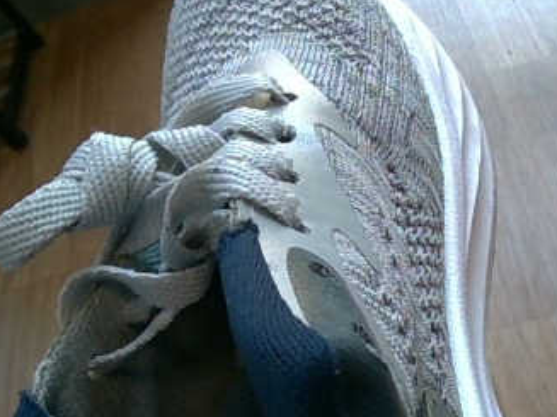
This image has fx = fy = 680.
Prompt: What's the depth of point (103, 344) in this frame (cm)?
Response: Maybe 9.9cm.

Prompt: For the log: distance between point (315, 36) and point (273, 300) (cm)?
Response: About 10.7cm, straight-line.

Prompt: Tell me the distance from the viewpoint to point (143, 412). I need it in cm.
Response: 10.1cm or so.

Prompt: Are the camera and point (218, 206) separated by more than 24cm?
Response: no

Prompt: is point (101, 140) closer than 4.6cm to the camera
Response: no

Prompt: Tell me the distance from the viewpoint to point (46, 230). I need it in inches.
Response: Depth: 4.3in.

